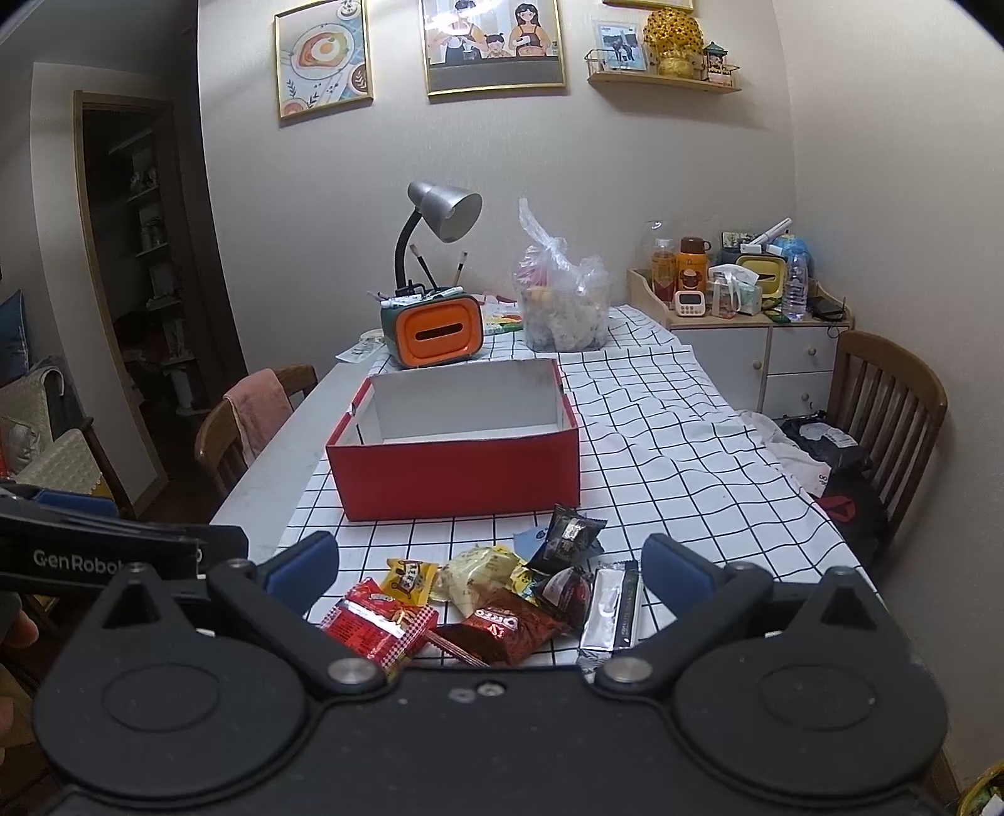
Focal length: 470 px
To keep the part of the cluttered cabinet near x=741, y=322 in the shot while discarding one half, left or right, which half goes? left
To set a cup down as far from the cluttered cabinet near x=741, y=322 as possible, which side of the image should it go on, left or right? left
